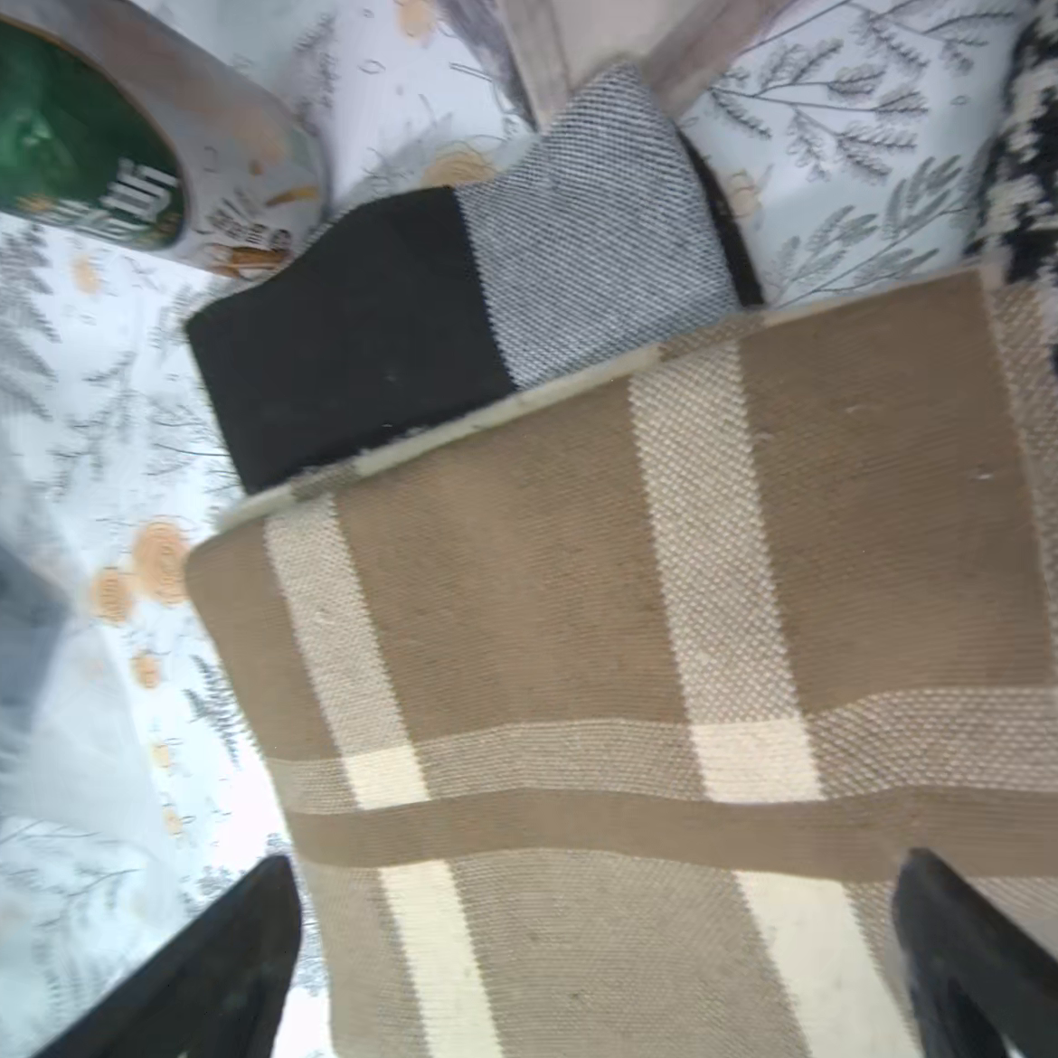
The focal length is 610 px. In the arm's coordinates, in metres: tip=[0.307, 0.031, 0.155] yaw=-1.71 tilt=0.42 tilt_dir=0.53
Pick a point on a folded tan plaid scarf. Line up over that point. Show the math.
Folded tan plaid scarf: pixel (653, 648)
Spot straight below the gripper: (666, 692)
Gap right in the picture ≈ -0.004 m
Gap up in the picture ≈ 0.010 m
Picture right, in the arm's axes = (cos(yaw), sin(yaw)) = (cos(-1.71), sin(-1.71)) = (-0.139, -0.990)
Picture up, in the arm's axes = (-sin(yaw), cos(yaw)) = (0.990, -0.139)
Move = gap right · picture right + gap up · picture up = -0.004 · (-0.139, -0.990) + 0.010 · (0.990, -0.139) = (0.010, 0.003) m
Goal = tip + move = (0.307, 0.031) + (0.010, 0.003) = (0.317, 0.034) m
Distance to move = √(0.010² + 0.003²) = 0.010 m
Already lined up (within 0.02 m)? 0.010 < 0.02, so yes
